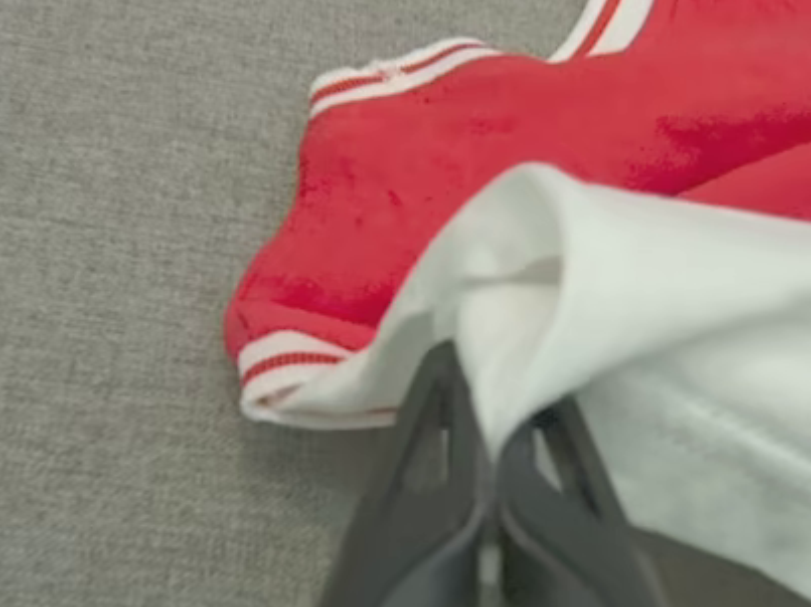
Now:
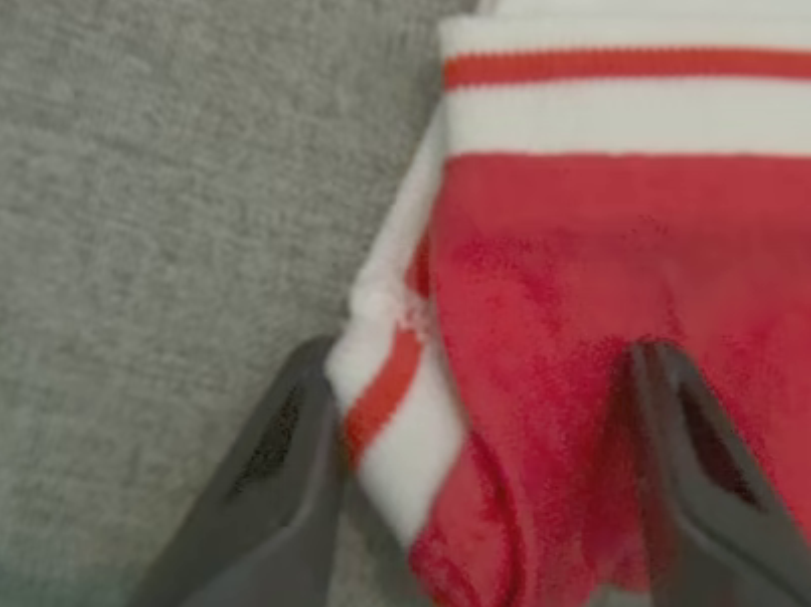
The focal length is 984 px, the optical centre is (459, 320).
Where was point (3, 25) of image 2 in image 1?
[0, 177]
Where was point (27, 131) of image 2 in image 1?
[13, 222]
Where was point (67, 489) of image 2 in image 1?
[35, 386]
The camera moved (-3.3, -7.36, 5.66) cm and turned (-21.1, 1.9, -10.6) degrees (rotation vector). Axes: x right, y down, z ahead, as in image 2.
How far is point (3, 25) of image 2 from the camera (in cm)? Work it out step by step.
Same point in image 1: (0, 177)
Lens distortion: small
Corrected for the turn = (0, 177) rotated by (21.1, -1.9, 10.6) degrees = (-39, -345)
Parallax in y = -345 - 25 = -370 px
Pixels from centre = -345 - 320 = -665 px
Depth = (focal length · move down - pixels from centre · move ahead) / parallax = (984 · (-7.36) - (-665) · 5.66) / (-370) = (-7242.24 - (-3763.9)) / (-370) = -3478.34 / (-370) = 9.4 cm
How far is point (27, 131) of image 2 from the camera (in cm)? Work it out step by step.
Same point in image 1: (13, 222)
Lens distortion: small
Corrected for the turn = (13, 222) rotated by (21.1, -1.9, 10.6) degrees = (-24, -282)
Parallax in y = -282 - 131 = -413 px
Pixels from centre = -282 - 320 = -602 px
Depth = (focal length · move down - pixels from centre · move ahead) / parallax = (984 · (-7.36) - (-602) · 5.66) / (-413) = (-7242.24 - (-3407.32)) / (-413) = -3834.92 / (-413) = 9.3 cm
